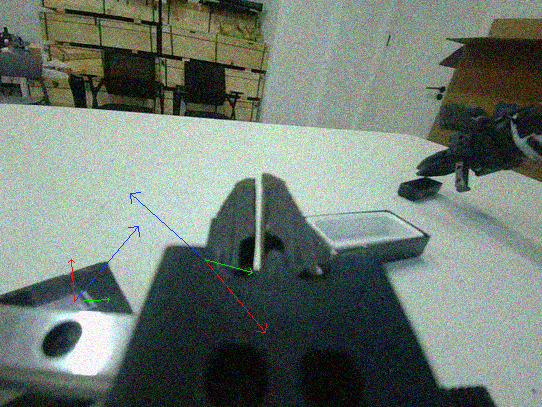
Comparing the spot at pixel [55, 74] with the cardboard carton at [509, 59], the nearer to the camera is the cardboard carton at [509, 59].
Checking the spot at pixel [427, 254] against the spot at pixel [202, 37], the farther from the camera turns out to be the spot at pixel [202, 37].
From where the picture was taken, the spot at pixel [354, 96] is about 249 centimeters away.
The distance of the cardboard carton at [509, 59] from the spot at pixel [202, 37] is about 212 centimeters.
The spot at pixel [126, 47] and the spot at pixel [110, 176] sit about 256 centimeters from each other.
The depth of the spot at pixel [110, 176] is 29 centimeters.
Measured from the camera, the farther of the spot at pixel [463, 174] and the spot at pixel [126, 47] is the spot at pixel [126, 47].
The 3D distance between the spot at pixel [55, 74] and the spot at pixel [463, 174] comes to 270 centimeters.
